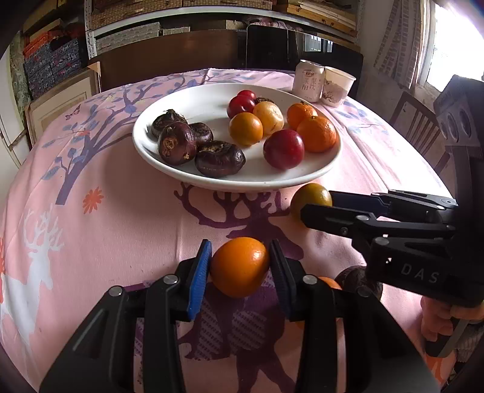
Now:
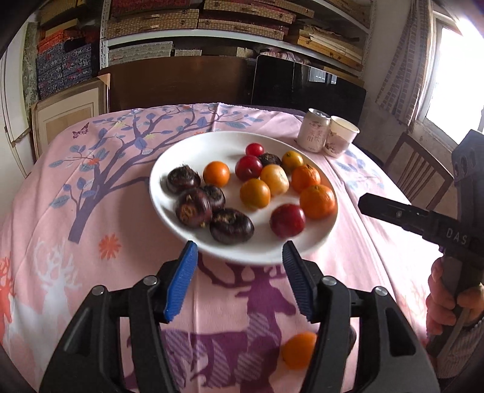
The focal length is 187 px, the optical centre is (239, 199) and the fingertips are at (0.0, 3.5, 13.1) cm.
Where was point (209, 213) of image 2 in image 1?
[193, 144]
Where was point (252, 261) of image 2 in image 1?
[245, 185]
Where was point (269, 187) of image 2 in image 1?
[262, 122]
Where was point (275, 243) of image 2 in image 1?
[272, 174]
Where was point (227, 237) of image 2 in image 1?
[214, 167]
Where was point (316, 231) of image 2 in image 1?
[317, 163]
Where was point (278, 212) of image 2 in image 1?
[272, 138]
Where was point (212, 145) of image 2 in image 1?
[201, 97]
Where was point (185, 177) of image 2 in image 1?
[171, 120]
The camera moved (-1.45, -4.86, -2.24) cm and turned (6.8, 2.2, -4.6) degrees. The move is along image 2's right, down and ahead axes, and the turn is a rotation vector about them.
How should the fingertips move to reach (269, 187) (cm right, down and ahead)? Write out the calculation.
In image 1: (262, 122)
Lens distortion: too large to triangulate
Estimated depth ~ 23.9 cm
Right of the camera ~ 4.0 cm
Down from the camera ~ -1.5 cm
Offset = (right, down, depth) - fingertips = (4.0, -1.5, 23.9) - (0.0, 3.5, 13.1) = (4.0, -5.0, 10.8) cm
Between the fingers? no
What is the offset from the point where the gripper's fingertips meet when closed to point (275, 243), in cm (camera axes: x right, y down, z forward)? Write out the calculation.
In image 1: (272, 174)
Lens distortion: small
With the camera's turn undone = (272, 174) rotated by (-6.8, -2.2, 4.6) degrees = (265, 199)
Shift in y = 199 - 243 = -44 px
Pixels from centre = 199 - 199 = 0 px
Depth = (focal length * move down - pixels from centre * move ahead) / shift = (187 * (-4.86) - 0 * (-2.24)) / (-44) = (-908.82 - 0) / (-44) = -908.82 / (-44) = 20.7 cm
Right of the camera ~ 4.2 cm
Down from the camera ~ 5.1 cm
Offset = (right, down, depth) - fingertips = (4.2, 5.1, 20.7) - (0.0, 3.5, 13.1) = (4.2, 1.6, 7.6) cm
Between the fingers? no
